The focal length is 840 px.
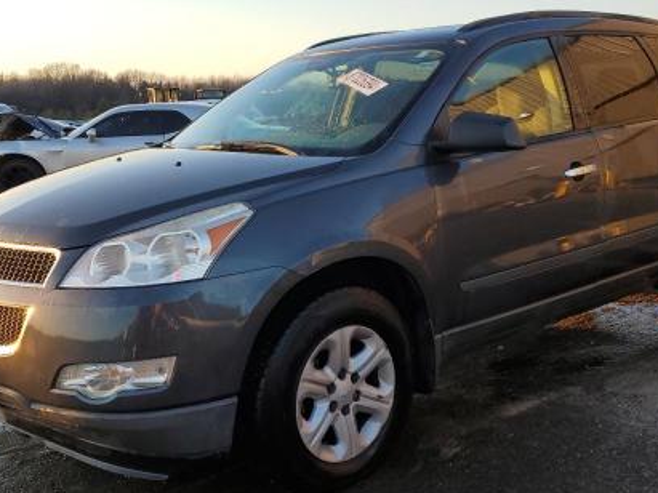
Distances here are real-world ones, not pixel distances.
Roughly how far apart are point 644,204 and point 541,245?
906 mm

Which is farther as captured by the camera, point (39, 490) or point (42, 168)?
point (42, 168)

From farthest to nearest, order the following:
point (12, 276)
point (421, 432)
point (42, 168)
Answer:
point (42, 168) → point (421, 432) → point (12, 276)

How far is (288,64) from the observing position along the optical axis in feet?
15.3

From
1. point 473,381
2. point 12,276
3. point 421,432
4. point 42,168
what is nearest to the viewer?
point 12,276

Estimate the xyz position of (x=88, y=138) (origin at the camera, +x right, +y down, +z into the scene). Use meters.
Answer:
(-3.91, -1.76, 13.64)

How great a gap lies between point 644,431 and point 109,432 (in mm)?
2317

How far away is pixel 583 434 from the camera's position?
3.66 metres

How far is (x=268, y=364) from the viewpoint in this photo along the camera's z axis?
289 cm

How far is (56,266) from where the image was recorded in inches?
111

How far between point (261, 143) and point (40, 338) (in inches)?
56.6

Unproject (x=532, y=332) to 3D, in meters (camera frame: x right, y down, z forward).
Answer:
(0.99, 0.42, 4.08)

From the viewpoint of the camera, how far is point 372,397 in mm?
3209

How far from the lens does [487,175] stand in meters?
3.61

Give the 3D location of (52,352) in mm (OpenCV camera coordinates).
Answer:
(-911, 350, 2751)

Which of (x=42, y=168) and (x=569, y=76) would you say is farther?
(x=42, y=168)

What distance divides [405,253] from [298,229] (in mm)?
527

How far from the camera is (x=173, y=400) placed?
2.74 meters

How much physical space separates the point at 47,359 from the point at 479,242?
181cm

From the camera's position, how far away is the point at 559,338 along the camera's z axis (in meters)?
5.20

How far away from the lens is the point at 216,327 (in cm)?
276

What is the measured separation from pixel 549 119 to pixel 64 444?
2597mm

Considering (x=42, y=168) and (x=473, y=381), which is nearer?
(x=473, y=381)
